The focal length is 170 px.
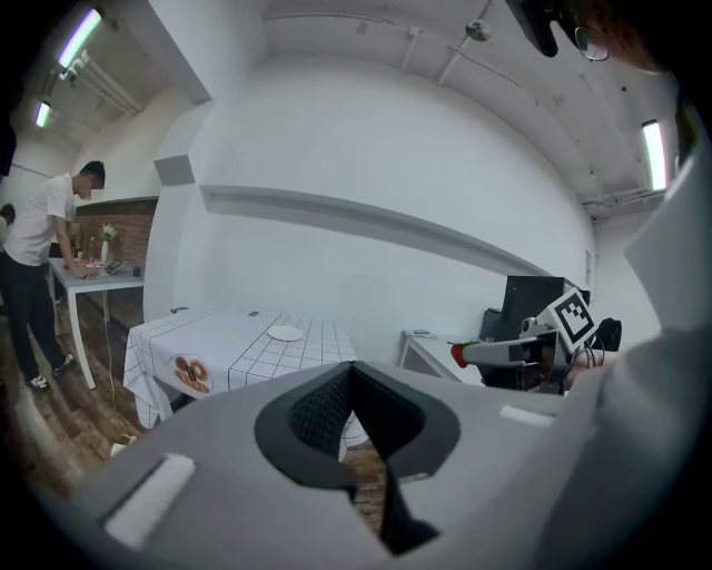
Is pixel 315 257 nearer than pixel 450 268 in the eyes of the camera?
Yes

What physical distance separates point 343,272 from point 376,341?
0.528 metres

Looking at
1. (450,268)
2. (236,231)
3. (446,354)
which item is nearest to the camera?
(446,354)

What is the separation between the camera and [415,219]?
984 millimetres

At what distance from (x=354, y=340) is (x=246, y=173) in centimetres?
129.3

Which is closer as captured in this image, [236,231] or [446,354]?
[446,354]

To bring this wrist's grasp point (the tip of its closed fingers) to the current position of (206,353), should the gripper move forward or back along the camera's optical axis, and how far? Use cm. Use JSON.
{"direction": "forward", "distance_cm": 26.2}

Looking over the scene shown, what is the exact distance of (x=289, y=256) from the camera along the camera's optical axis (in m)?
1.030

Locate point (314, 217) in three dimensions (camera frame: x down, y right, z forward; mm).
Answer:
(-426, -265, 1031)

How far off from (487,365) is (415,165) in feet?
3.912

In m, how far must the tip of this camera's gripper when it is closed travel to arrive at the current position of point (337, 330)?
0.807

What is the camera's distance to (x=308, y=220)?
1029mm

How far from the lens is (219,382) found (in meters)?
0.344

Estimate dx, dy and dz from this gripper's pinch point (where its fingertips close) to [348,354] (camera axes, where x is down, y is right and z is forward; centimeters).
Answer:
(22.4, -3.3, 51.2)

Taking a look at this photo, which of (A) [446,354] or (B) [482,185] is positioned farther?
(B) [482,185]

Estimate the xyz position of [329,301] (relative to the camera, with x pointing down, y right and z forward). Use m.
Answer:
(0.116, -0.164, 1.072)

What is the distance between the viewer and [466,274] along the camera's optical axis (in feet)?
3.841

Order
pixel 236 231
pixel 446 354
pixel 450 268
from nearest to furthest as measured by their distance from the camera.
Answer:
pixel 446 354
pixel 236 231
pixel 450 268

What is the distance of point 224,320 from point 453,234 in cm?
143.9

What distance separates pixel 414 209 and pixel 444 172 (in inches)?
16.42

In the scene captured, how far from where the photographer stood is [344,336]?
806 millimetres

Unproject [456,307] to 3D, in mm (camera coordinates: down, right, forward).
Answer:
(191, 786, 1178)

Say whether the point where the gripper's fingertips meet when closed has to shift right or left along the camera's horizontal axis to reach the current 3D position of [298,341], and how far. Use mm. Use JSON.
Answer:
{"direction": "left", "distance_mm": 237}

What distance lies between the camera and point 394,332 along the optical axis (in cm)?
113.4

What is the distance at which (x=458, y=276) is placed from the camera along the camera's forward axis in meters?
1.163

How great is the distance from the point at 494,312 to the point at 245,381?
1.593 metres

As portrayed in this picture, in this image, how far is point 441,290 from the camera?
3.782 feet
